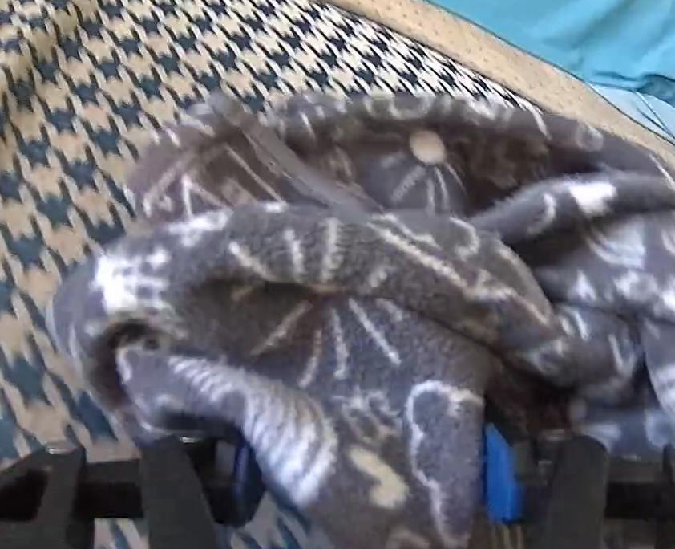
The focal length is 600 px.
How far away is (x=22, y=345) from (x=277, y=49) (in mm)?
222

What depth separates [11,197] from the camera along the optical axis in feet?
0.676

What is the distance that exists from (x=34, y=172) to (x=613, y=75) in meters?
0.410

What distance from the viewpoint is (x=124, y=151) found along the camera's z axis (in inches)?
9.50

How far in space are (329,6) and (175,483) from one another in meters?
0.363

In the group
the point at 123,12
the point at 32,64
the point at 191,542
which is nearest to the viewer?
the point at 191,542

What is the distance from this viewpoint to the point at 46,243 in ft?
0.661

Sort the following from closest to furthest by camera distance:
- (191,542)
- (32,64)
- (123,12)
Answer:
(191,542) < (32,64) < (123,12)

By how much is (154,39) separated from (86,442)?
0.703 ft

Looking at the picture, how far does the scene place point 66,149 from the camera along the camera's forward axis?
22.8 centimetres

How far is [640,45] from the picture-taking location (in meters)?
0.404

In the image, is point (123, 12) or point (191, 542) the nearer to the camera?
point (191, 542)

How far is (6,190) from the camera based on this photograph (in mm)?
207

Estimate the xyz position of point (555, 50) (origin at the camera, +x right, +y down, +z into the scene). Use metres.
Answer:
(0.165, -0.172, 0.415)

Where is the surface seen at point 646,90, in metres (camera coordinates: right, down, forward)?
(0.247, -0.149, 0.420)

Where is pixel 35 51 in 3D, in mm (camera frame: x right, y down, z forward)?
(-144, -104, 243)

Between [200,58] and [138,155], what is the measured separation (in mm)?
81

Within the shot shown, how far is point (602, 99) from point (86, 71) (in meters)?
0.364

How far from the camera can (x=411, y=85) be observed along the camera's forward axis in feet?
1.163

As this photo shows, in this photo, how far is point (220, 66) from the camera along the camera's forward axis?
0.297 metres

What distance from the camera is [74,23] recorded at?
0.880ft
